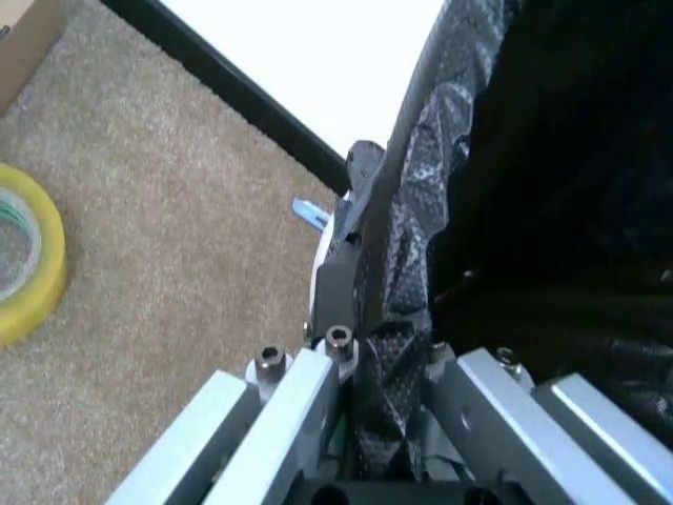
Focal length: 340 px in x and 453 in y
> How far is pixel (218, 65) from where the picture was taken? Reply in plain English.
I'd say 46.3 cm.
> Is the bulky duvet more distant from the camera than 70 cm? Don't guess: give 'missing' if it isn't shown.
missing
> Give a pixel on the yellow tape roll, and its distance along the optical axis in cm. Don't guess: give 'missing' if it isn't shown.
(27, 258), 32.5 cm
